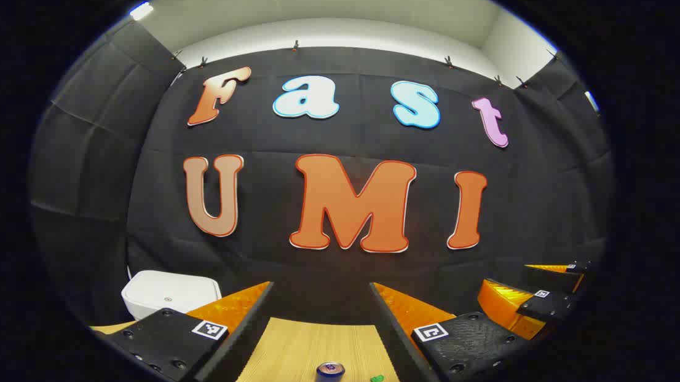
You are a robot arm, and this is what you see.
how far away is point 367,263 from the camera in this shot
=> Roughly 59.2 cm from the viewpoint.
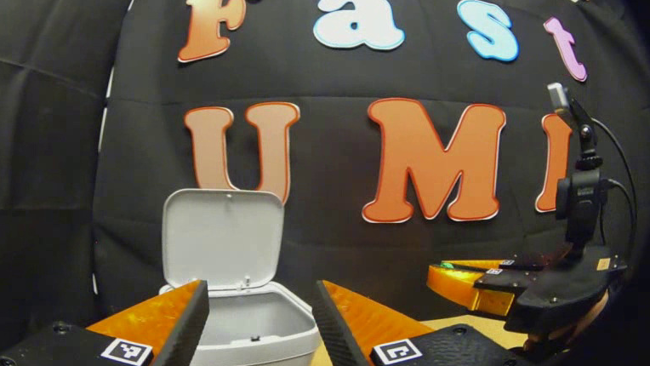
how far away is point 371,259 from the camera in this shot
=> Roughly 68.3 cm from the viewpoint.
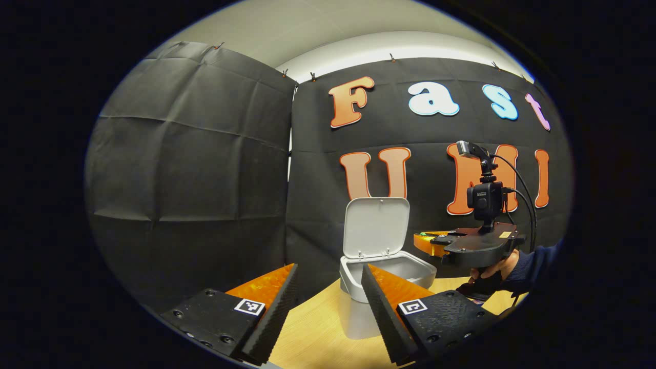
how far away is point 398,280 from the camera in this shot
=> Roughly 10.1 cm from the viewpoint.
